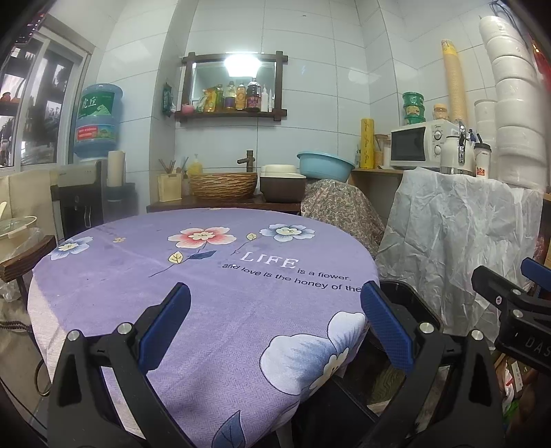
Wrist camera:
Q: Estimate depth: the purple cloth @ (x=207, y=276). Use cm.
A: 30.4
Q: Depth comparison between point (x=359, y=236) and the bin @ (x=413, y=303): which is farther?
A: point (x=359, y=236)
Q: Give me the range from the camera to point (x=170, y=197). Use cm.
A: 110.9
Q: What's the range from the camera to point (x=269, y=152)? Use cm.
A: 142.5
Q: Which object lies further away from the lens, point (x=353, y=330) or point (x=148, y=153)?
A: point (x=148, y=153)
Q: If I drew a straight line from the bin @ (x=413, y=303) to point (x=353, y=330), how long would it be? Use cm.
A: 45.6
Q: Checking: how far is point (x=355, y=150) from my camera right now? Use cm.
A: 150.0
